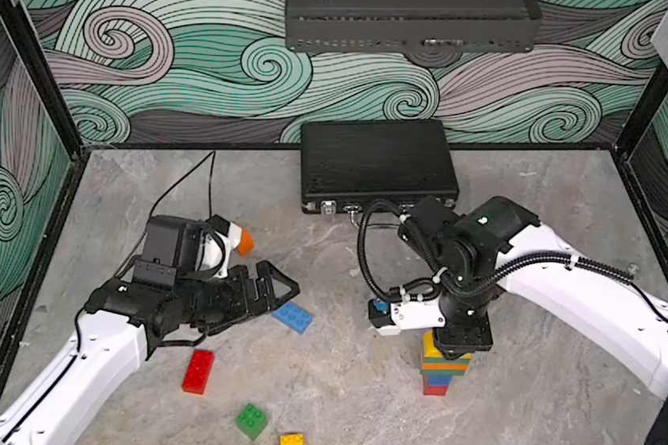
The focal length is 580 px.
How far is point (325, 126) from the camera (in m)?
1.199
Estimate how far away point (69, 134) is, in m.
1.220
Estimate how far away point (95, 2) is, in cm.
102.9
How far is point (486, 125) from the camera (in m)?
1.242
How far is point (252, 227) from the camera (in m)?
1.107
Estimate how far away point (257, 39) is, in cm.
109.1
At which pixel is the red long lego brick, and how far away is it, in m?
(201, 362), 0.909 m
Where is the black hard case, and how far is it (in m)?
(342, 165), 1.134 m
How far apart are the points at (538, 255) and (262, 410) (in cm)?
51.8
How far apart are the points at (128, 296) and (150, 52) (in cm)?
64.9
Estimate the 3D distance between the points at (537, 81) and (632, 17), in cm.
19.6
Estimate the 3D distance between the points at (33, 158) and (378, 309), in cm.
77.7
